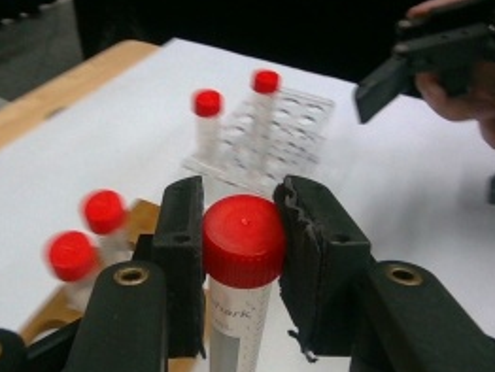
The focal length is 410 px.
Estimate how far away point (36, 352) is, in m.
0.07
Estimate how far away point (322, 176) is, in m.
0.42
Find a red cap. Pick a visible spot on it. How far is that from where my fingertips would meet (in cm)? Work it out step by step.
Where the fingertips would meet: at (239, 226), depth ≈ 11.4 cm
Red cap: at (244, 233), depth ≈ 8.4 cm
Ahead = object depth − fingertip depth = 8.4 − 11.4 = -3.0 cm
Right of the fingertips ≈ -0.1 cm
Down from the fingertips ≈ 0.0 cm
Distance = √(ahead² + right² + down²) = √((-3.0)² + (-0.1)² + 0.0²) = 3.0 cm
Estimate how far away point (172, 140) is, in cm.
46.6
